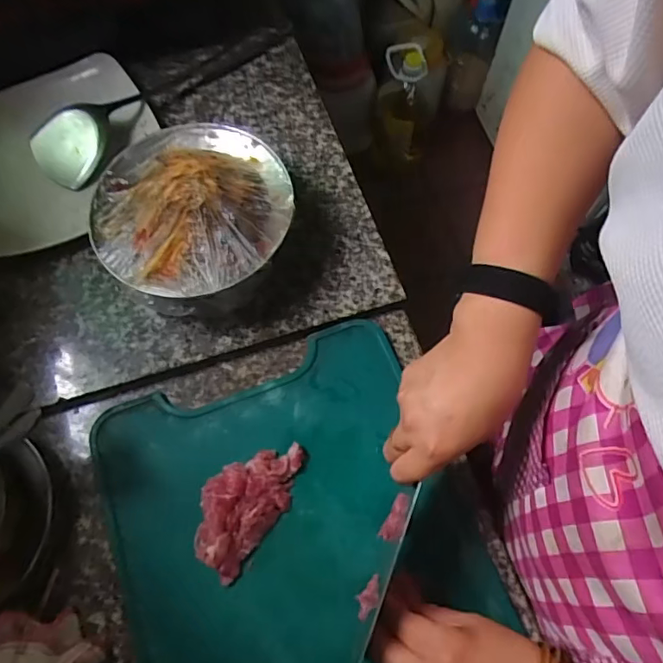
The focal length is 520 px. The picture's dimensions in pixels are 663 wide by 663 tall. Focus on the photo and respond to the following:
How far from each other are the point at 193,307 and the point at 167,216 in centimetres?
8.4

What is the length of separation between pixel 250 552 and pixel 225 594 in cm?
3.7

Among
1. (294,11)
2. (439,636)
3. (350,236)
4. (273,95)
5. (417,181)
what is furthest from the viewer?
(417,181)

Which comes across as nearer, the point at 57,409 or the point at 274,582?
the point at 274,582

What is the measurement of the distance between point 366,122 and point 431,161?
253 millimetres

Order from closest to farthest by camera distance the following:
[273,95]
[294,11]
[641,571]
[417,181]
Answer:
[641,571], [273,95], [294,11], [417,181]

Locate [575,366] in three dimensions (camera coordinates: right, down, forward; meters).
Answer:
(0.162, 0.023, 0.346)

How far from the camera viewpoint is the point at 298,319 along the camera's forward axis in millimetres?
518

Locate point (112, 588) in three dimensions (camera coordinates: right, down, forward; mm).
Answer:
(-183, 215, 435)

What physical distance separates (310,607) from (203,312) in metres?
0.27

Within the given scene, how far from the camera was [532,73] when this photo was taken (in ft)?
1.08

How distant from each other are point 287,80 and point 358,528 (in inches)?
21.16

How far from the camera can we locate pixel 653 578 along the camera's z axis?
0.25 metres

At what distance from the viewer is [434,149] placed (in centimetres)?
160.5

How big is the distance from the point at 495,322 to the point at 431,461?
10.2 centimetres

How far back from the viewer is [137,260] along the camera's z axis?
46.9cm

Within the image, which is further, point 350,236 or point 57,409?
point 350,236

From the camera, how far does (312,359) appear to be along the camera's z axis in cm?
51.1

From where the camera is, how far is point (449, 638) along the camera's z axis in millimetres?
342

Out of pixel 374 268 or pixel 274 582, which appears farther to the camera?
pixel 374 268

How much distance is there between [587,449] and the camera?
0.979ft

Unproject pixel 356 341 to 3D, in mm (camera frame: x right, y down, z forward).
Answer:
(25, 10, 516)

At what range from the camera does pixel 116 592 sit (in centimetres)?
43.4
